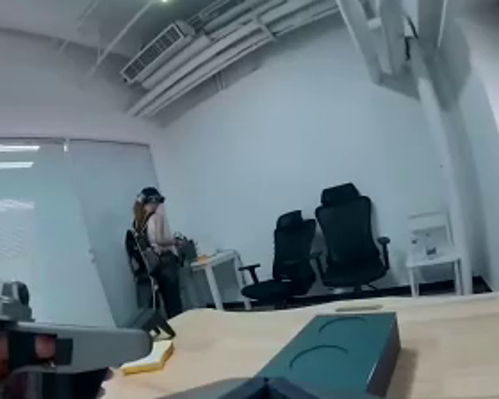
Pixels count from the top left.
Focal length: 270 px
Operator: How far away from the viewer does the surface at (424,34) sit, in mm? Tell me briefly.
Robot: The range from the camera to the surface at (424,34) is 1613 millimetres.
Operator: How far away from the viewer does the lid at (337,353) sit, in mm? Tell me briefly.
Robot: The range from the camera to the lid at (337,353) is 307 millimetres.
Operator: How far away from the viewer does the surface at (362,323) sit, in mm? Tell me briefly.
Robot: The range from the camera to the surface at (362,323) is 374 millimetres.
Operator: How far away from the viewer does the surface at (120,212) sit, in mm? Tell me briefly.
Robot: The range from the camera to the surface at (120,212) is 3001 millimetres.
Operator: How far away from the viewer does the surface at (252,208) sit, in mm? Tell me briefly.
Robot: The range from the camera to the surface at (252,208) is 3057 millimetres.
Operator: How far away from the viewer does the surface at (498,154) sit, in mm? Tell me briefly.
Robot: The range from the camera to the surface at (498,154) is 1074 millimetres.
